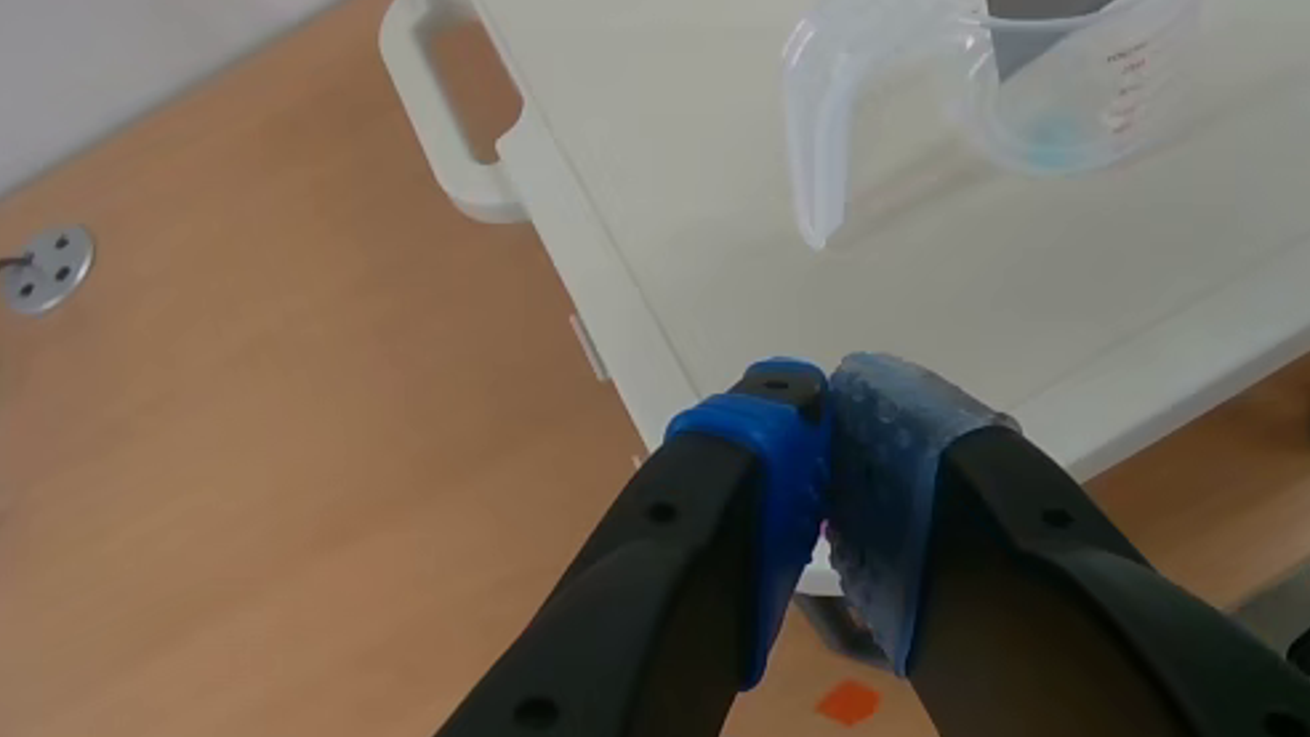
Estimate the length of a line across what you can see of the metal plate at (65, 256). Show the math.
Actual span ≈ 7.2 cm
Edge pixels: (11, 306), (84, 233)
Apparent span = √((84 - 11)² + (306 - 233)²) = 103 px
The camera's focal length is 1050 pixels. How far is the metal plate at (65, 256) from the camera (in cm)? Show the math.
Distance = focal length × actual span / apparent span = 1050 × 7.2 / 103 = 73.4 cm
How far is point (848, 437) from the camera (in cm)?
11.9
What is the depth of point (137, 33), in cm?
75.9
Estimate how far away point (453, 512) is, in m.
0.582
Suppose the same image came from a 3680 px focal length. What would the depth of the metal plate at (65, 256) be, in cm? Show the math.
Distance = focal length × actual span / apparent span = 3680 × 7.2 / 103 = 257.2 cm
